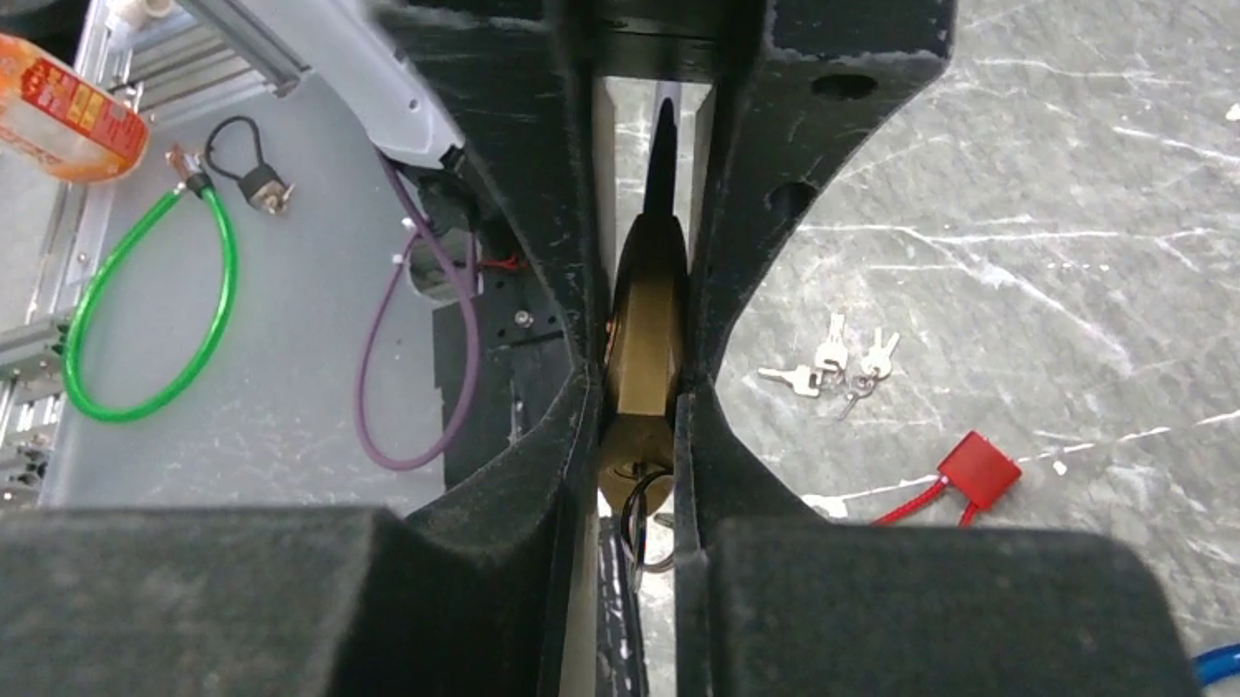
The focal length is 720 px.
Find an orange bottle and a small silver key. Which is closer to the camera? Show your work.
Orange bottle: at (33, 110), depth ≈ 64.3 cm
Small silver key: at (878, 365), depth ≈ 44.9 cm
Compare the depths: 44.9 < 64.3
Answer: small silver key
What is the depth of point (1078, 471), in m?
0.397
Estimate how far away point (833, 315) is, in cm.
47.1
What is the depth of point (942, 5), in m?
0.078
